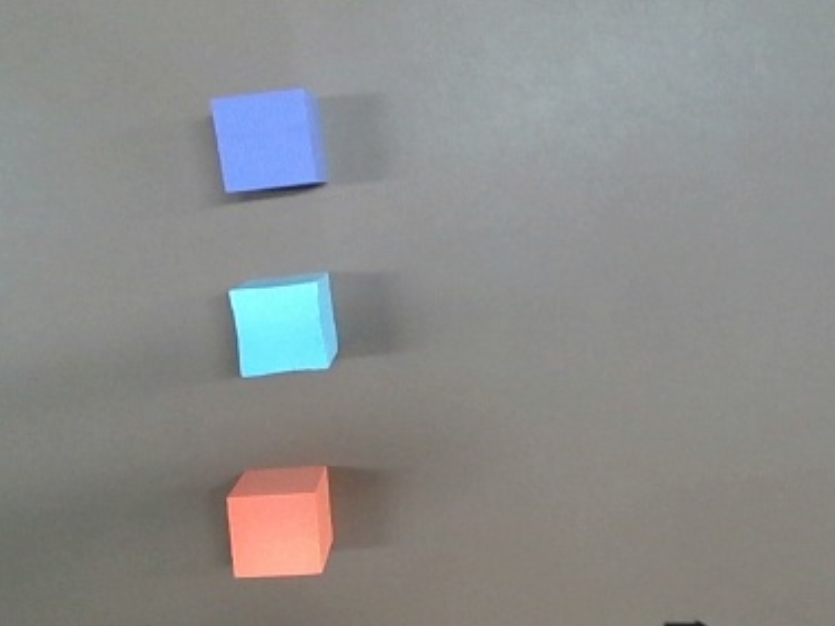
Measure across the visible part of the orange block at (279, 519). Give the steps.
True size ≈ 7.7 cm
Edges: (277, 468), (282, 574)
Size in the image = √((282 - 277)² + (574 - 468)²) = 106 px
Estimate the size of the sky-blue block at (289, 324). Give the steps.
True size ≈ 6.2 cm
Edges: (238, 331), (333, 319)
Size in the image = √((333 - 238)² + (331 - 319)²) = 96 px
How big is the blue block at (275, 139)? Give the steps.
True size ≈ 6.5 cm
Edges: (218, 147), (320, 134)
Size in the image = √((320 - 218)² + (147 - 134)²) = 103 px
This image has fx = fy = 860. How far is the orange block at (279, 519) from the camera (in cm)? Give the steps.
Depth = focal length × true size / size in the image = 860 × 7.7 / 106 = 62.5 cm
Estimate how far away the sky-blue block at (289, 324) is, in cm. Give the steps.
Depth = focal length × true size / size in the image = 860 × 6.2 / 96 = 55.5 cm
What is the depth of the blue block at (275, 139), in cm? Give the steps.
Depth = focal length × true size / size in the image = 860 × 6.5 / 103 = 54.3 cm
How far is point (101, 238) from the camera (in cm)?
61.5
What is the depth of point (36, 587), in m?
0.66
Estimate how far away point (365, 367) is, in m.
0.64
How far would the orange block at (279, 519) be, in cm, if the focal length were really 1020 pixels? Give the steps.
Depth = focal length × true size / size in the image = 1020 × 7.7 / 106 = 74.1 cm
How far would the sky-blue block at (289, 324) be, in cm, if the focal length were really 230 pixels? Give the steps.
Depth = focal length × true size / size in the image = 230 × 6.2 / 96 = 14.9 cm
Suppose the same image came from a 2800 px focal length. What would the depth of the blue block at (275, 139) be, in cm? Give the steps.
Depth = focal length × true size / size in the image = 2800 × 6.5 / 103 = 176.7 cm
